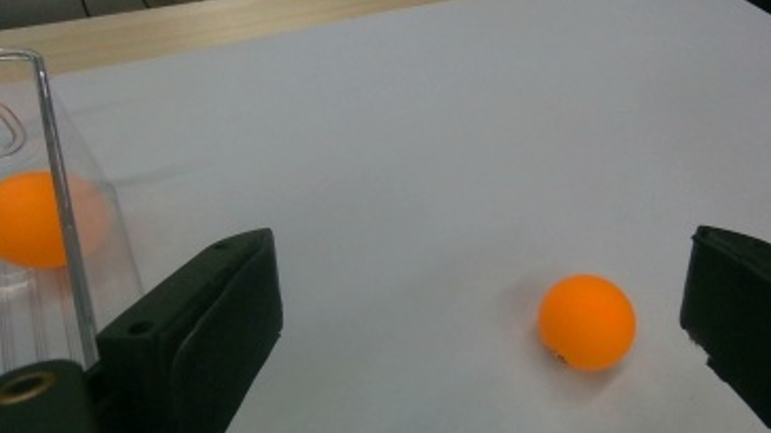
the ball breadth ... 39 mm
